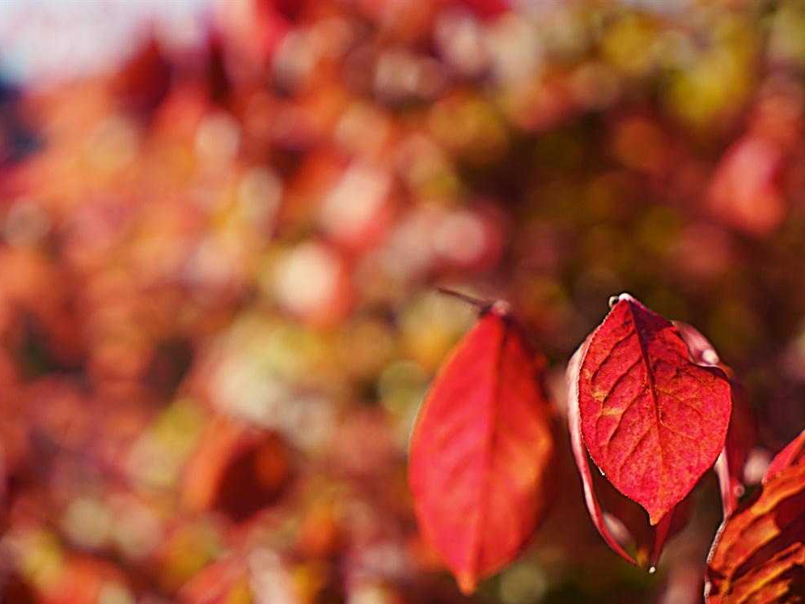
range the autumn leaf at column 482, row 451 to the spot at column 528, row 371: 1.7 cm
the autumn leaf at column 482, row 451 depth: 24.6 cm
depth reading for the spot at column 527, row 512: 24.8 cm
